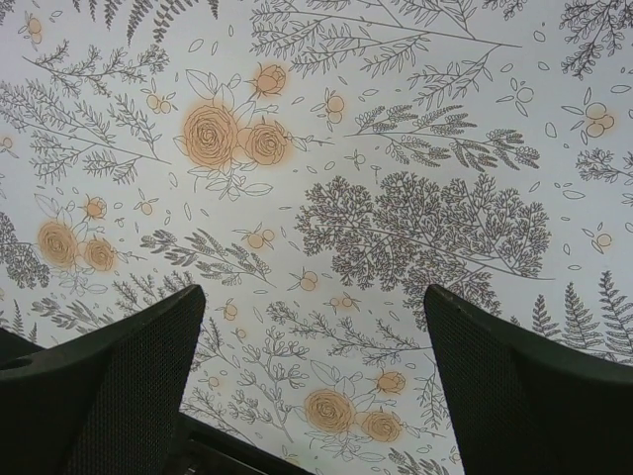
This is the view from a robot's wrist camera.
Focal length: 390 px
Q: how about the surface at <83, 299>, is it farther than 50cm from the camera
A: No
Q: Which of the two, the surface at <58, 253> or the surface at <85, 347>, is further from the camera?
A: The surface at <58, 253>
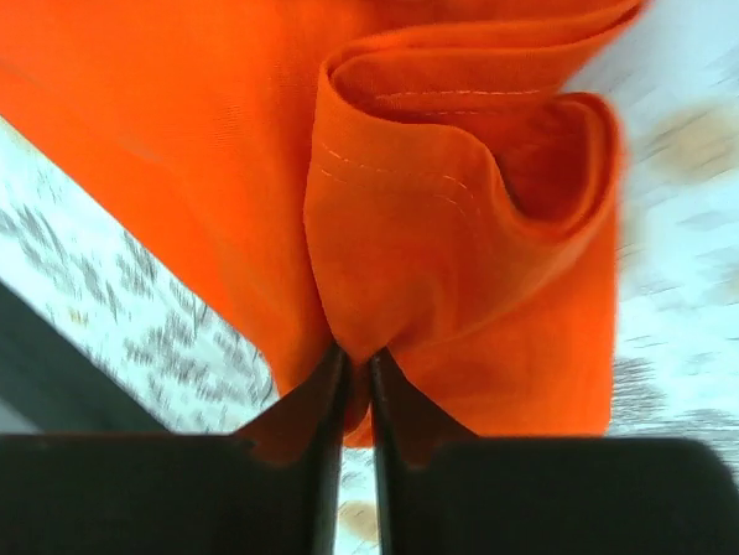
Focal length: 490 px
Q: how about the surface at <556, 384>, is it farther than 11cm from the camera
A: Yes
Q: Which of the two, the surface at <339, 207> or the surface at <657, 369>, is further from the camera?
A: The surface at <657, 369>
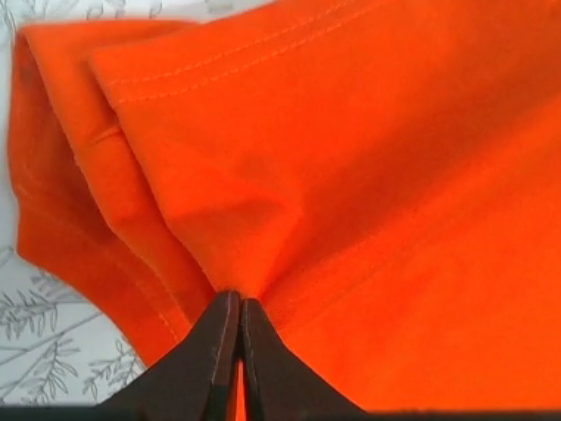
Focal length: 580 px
Q: how about the surface at <536, 36>, is it farther than 10cm from the camera
A: Yes
Q: Which of the two, the surface at <230, 364> or the surface at <224, 301>, is further from the camera?
A: The surface at <224, 301>
